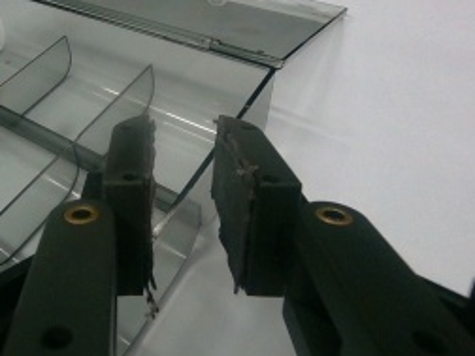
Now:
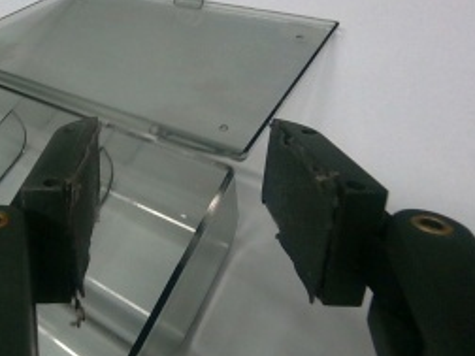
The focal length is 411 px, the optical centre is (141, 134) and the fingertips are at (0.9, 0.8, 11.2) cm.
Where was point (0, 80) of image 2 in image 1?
[66, 3]
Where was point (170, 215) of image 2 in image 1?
[196, 122]
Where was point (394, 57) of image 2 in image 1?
[392, 36]
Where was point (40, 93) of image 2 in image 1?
[105, 14]
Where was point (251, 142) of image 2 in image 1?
[287, 56]
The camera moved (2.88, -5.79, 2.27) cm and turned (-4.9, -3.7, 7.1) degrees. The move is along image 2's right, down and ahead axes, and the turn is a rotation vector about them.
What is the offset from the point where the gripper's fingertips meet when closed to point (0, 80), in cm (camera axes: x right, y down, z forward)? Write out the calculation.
In image 1: (66, 3)
Lens distortion: small
Corrected for the turn = (66, 3) rotated by (4.9, 3.7, -7.1) degrees = (73, -26)
Disparity in y = -26 - 80 = -106 px
Pixels from centre = -26 - 134 = -160 px
Depth = (focal length * move down - pixels from centre * move ahead) / disparity = (411 * (-5.79) - (-160) * 2.27) / (-106) = (-2379.69 - (-363.2)) / (-106) = -2016.49 / (-106) = 19.0 cm
Right of the camera = (x - centre x) * depth / focal length = (0 - 141) * 19.0 / 411 = -6.5 cm
Down from the camera = (y - centre y) * depth / focal length = (80 - 134) * 19.0 / 411 = -2.5 cm
From the fingertips = (right, down, depth) - fingertips = (-6.5, -2.5, 19.0) - (0.9, 0.8, 11.2) = (-7.4, -3.3, 7.8) cm
Would closing now pinch that exact spot? no
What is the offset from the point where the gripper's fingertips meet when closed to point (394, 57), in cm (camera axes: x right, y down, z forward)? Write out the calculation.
In image 1: (392, 36)
Lens distortion: small
Corrected for the turn = (392, 36) rotated by (4.9, 3.7, -7.1) degrees = (420, -42)
Disparity in y = -42 - 57 = -99 px
Pixels from centre = -42 - 134 = -176 px
Depth = (focal length * move down - pixels from centre * move ahead) / disparity = (411 * (-5.79) - (-176) * 2.27) / (-99) = (-2379.69 - (-399.52)) / (-99) = -1980.17 / (-99) = 20.0 cm
Right of the camera ≈ 12.5 cm
Down from the camera ≈ -3.8 cm
From the fingertips = (right, down, depth) - fingertips = (12.5, -3.8, 20.0) - (0.9, 0.8, 11.2) = (11.6, -4.6, 8.8) cm
Would closing now pinch that exact spot? no
